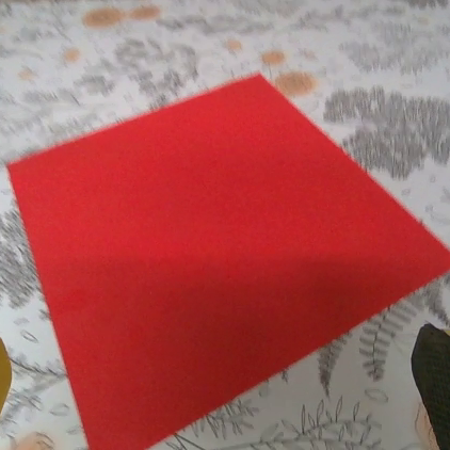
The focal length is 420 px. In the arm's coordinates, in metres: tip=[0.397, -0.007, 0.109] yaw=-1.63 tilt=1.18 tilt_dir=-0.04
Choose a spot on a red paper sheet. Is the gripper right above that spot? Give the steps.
Red paper sheet: at (210, 241)
Going straight down, the gripper lands at: (225, 445)
Offset right in the image ≈ -0.005 m
Offset up in the image ≈ 0.097 m
Image right, in the arm's axes = (cos(yaw), sin(yaw)) = (cos(-1.63), sin(-1.63)) = (-0.059, -0.998)
Image up, in the arm's axes = (-sin(yaw), cos(yaw)) = (0.998, -0.059)
Move = offset right × image right + offset up × image up = -0.005 × (-0.059, -0.998) + 0.097 × (0.998, -0.059) = (0.097, -0.001) m
Goal = tip + move = (0.397, -0.007) + (0.097, -0.001) = (0.494, -0.008) m
Length of the move = √(0.097² + (-0.001)²) = 0.097 m
Lined up (within 0.02 m)? 0.097 ≥ 0.02, so no
